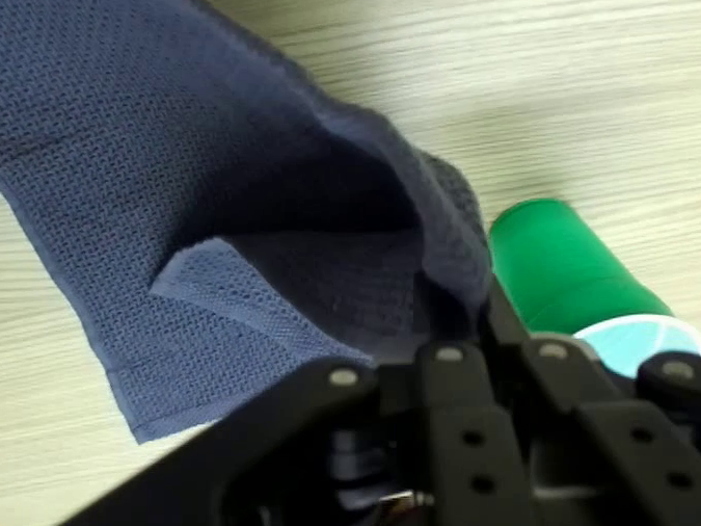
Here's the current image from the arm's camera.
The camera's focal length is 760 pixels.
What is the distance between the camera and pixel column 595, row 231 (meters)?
0.474 m.
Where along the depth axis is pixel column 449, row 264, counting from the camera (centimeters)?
15.7 cm.
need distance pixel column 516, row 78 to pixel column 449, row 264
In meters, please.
0.265 m.
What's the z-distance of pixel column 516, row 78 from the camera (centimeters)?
39.5 cm.
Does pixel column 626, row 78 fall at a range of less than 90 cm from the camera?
Yes.
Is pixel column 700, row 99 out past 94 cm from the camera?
No.
